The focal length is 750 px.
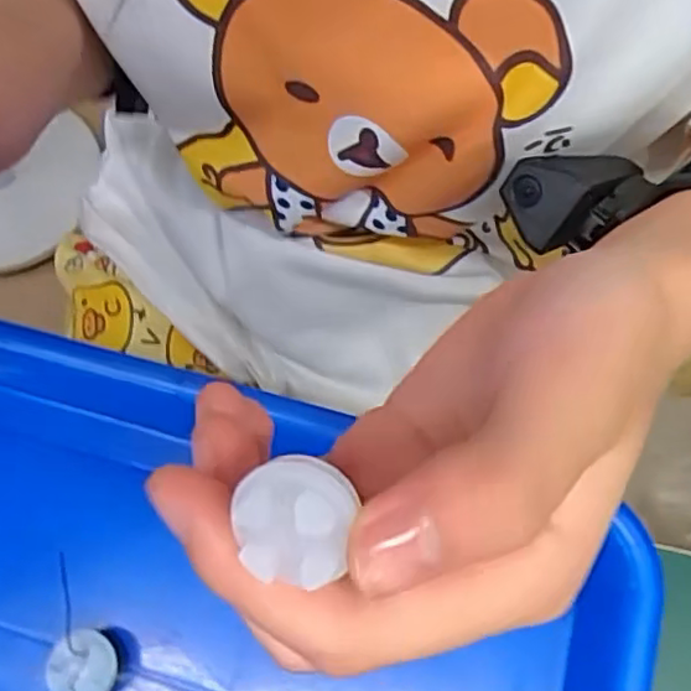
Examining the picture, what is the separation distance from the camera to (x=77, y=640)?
24.3 cm

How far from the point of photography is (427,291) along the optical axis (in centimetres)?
41.8

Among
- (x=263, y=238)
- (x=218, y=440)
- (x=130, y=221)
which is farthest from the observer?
(x=130, y=221)

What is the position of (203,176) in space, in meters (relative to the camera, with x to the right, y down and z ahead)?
(-0.069, -0.083, 0.364)

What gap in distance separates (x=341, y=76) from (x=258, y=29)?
0.119 ft

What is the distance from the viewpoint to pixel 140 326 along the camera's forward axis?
45.2 centimetres

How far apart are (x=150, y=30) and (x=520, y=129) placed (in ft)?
0.496

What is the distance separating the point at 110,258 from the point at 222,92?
180 mm

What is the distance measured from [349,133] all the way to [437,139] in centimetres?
3.8

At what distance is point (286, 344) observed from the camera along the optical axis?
45.0cm

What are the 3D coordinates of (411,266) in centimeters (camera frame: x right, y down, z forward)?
(3.5, -4.2, 39.8)

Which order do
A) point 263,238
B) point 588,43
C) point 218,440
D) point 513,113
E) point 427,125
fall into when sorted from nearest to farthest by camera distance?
1. point 218,440
2. point 588,43
3. point 513,113
4. point 427,125
5. point 263,238

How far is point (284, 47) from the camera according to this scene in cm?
29.1

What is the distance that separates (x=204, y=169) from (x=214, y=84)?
0.054m

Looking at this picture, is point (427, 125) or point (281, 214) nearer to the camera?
point (427, 125)

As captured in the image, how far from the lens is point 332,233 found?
403 mm

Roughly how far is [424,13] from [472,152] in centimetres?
5.8

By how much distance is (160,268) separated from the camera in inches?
17.77

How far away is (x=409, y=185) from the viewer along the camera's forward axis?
323 mm

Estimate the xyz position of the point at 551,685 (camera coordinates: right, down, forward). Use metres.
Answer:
(0.066, 0.109, 0.243)

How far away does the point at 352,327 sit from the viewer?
0.435 m

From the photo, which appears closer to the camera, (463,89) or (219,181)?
(463,89)

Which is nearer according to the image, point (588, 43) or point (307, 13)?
point (588, 43)
